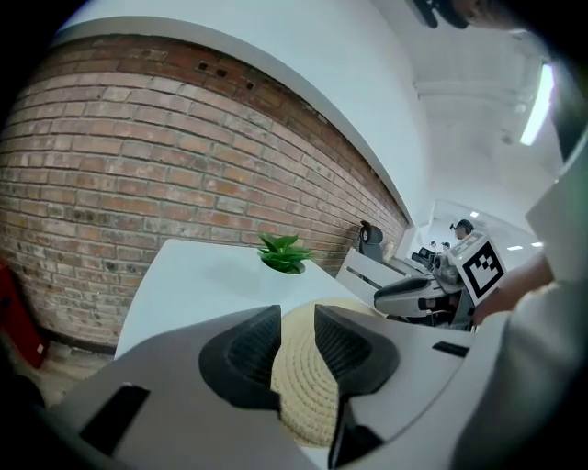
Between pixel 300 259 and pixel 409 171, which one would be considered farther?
pixel 409 171

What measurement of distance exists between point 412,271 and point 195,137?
7.320ft

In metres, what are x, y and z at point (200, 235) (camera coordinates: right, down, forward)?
(-0.362, 0.000, 0.465)

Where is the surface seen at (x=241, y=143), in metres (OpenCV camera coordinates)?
(-0.205, -0.341, 0.440)

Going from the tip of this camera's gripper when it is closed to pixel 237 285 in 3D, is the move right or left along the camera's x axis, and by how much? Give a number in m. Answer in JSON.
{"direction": "left", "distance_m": 0.158}

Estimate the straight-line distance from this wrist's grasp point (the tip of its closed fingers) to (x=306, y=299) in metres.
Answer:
0.28

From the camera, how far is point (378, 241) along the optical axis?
1.06 meters

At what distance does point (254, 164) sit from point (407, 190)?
155.7 centimetres

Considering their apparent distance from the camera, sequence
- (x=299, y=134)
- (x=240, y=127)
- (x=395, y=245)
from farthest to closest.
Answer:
(x=395, y=245)
(x=299, y=134)
(x=240, y=127)

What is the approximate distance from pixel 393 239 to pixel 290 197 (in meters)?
2.01

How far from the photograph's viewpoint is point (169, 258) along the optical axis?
0.31 m

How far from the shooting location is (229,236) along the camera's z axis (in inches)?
21.06

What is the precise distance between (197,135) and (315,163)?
0.53 metres

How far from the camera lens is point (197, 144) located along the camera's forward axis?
358 mm

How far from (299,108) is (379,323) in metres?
0.77

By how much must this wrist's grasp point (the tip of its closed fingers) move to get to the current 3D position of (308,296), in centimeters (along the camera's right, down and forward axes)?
(2.5, 12.2, 27.1)

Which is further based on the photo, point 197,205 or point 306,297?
point 197,205

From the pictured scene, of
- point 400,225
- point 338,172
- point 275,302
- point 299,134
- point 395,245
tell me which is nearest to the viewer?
point 275,302

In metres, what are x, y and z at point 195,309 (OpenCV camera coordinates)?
(-0.192, 0.141, 0.210)

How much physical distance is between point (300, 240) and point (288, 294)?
1.580 ft

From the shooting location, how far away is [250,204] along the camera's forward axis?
0.54 metres

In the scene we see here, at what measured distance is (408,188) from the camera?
123.0 centimetres

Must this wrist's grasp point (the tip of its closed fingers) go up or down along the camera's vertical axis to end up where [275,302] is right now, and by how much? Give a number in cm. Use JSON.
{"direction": "down", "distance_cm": 10.2}

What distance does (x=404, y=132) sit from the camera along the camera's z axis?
847 millimetres

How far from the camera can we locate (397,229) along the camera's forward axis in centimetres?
186.5

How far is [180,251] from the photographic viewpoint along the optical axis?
359 millimetres

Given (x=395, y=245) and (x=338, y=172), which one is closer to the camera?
(x=338, y=172)
